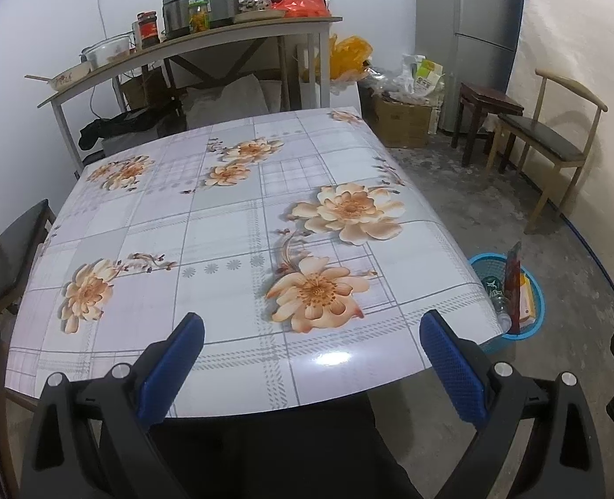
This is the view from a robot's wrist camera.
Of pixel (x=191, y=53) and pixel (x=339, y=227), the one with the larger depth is pixel (x=191, y=53).
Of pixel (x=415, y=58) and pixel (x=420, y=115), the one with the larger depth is pixel (x=415, y=58).
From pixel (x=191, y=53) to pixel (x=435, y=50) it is 1.7 metres.
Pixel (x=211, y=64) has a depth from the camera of 1.4 metres.
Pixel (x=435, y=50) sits 1.3 metres from the camera.
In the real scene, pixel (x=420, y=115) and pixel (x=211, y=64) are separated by 1.4 metres, point to point.
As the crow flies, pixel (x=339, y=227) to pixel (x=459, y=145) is 1.7 metres.
